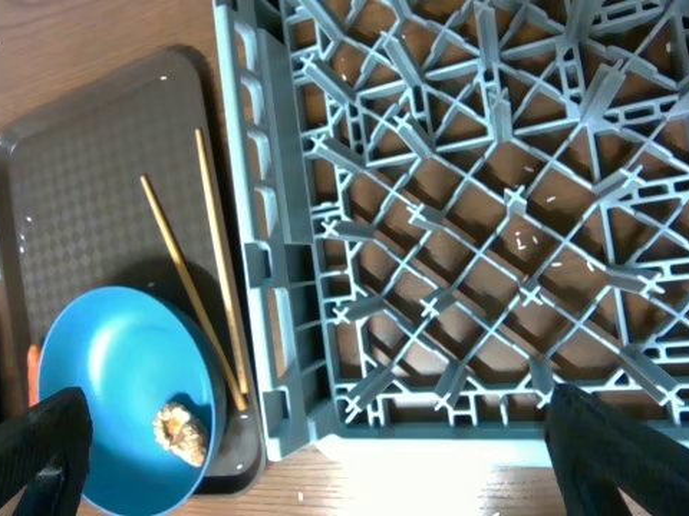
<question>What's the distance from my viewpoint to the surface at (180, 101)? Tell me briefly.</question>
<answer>Estimated at 42.6 cm.</answer>
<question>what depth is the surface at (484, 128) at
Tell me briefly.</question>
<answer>Estimated at 33.3 cm.</answer>
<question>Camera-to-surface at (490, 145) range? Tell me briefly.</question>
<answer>Depth: 33.2 cm.</answer>
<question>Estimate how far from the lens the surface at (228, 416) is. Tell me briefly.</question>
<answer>Approximately 41.1 cm.</answer>
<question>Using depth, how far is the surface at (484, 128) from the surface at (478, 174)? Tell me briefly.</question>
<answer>3.2 cm</answer>
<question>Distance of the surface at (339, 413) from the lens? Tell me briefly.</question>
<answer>36.3 cm or so.</answer>
